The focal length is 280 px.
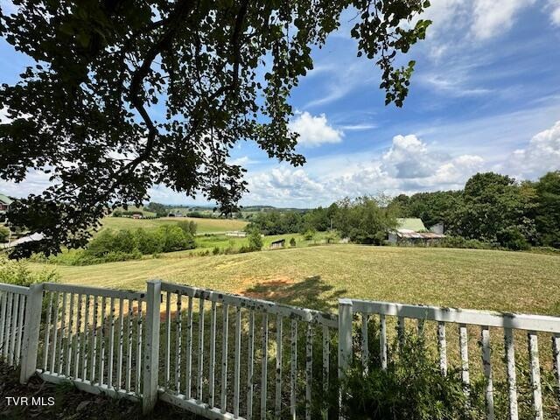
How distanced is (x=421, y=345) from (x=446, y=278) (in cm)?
679

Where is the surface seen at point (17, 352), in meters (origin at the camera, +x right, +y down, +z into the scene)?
(-3.25, 1.76, 3.48)

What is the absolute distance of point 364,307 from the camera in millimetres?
1896

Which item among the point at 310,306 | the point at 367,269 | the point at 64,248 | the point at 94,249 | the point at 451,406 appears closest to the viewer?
the point at 451,406

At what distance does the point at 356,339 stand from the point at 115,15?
9.69 feet

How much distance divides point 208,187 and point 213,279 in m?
5.39

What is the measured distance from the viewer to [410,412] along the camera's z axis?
5.08 feet

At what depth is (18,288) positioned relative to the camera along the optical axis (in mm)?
3434

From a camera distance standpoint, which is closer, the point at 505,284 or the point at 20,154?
the point at 20,154

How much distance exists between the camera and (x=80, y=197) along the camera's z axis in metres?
2.96

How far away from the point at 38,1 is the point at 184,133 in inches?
71.1

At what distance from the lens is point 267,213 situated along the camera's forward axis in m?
51.1

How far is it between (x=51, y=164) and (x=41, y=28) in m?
1.25

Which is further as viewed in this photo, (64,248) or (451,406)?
(64,248)

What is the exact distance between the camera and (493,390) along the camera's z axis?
1593 millimetres

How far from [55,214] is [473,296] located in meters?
7.24

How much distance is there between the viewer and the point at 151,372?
2.66 metres

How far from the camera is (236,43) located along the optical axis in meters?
2.96

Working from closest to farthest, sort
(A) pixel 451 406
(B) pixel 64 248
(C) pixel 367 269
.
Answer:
(A) pixel 451 406 < (B) pixel 64 248 < (C) pixel 367 269

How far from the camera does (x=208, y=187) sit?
13.4 feet

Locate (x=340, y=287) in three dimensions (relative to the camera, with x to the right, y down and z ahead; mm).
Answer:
(1519, 1934, 7016)

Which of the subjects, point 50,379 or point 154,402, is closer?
point 154,402

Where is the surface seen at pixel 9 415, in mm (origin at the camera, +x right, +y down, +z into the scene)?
(-2638, 1999, 2736)
